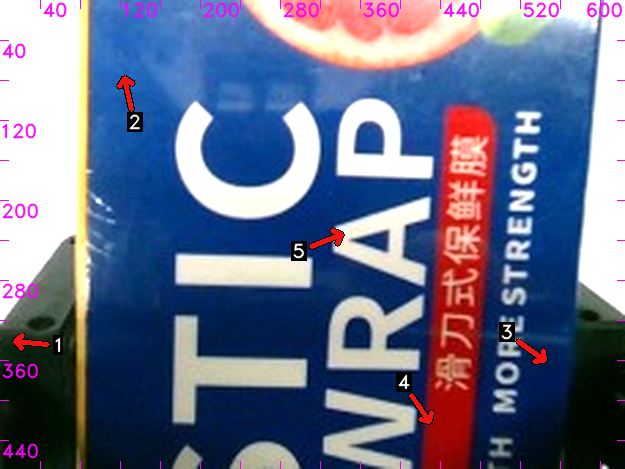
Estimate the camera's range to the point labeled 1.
About 62 millimetres.

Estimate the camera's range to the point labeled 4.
About 58 millimetres.

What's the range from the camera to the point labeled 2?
About 51 millimetres.

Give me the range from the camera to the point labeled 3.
About 59 millimetres.

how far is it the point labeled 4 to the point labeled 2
About 42 millimetres.

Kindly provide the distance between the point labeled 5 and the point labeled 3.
About 23 millimetres.

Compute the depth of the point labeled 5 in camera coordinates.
About 55 millimetres.

